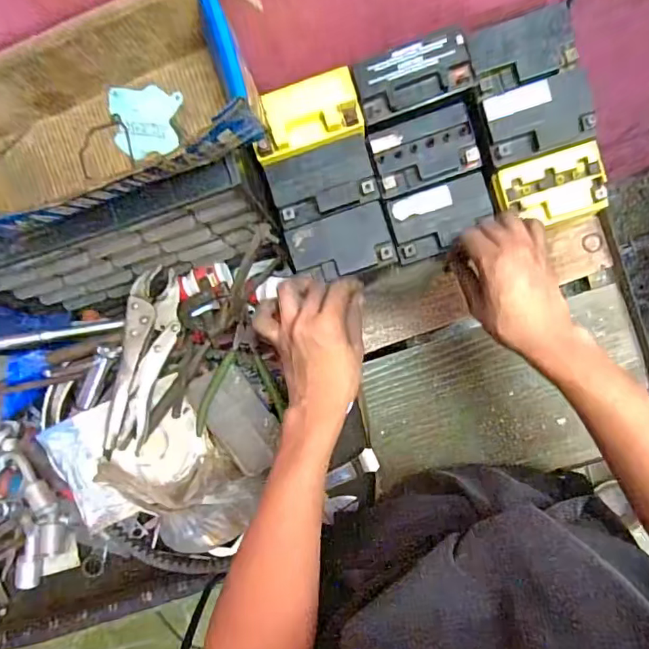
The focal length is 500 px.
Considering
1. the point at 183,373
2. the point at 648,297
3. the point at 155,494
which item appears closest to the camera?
the point at 155,494

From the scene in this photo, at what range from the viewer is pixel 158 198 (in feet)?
1.548

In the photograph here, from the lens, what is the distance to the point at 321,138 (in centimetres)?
55.4

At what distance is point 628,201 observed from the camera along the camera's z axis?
1311mm

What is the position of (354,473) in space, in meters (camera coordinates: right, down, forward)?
(0.038, 0.188, 0.604)

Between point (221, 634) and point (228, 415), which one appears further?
point (228, 415)

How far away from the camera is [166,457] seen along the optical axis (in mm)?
580

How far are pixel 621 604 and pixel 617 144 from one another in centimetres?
112.2

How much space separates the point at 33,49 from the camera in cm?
42.8

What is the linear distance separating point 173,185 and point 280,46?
7.45 inches

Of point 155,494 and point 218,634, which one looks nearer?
point 218,634

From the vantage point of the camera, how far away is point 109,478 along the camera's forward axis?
509mm

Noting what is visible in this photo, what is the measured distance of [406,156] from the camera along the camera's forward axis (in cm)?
55.7

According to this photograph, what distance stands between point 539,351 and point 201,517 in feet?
1.277

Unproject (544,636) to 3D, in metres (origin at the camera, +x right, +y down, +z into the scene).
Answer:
(0.125, 0.178, 0.257)

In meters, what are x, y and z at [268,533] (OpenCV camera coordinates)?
(-0.046, 0.175, 0.402)

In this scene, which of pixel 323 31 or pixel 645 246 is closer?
pixel 323 31

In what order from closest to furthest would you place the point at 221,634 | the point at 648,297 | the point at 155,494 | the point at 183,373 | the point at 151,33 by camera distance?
1. the point at 221,634
2. the point at 151,33
3. the point at 155,494
4. the point at 183,373
5. the point at 648,297

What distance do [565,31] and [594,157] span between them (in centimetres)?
12.9

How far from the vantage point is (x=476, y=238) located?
458 mm

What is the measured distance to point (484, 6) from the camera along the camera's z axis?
558 millimetres

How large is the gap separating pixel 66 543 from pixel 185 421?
23.5cm

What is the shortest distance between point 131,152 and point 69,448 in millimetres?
317
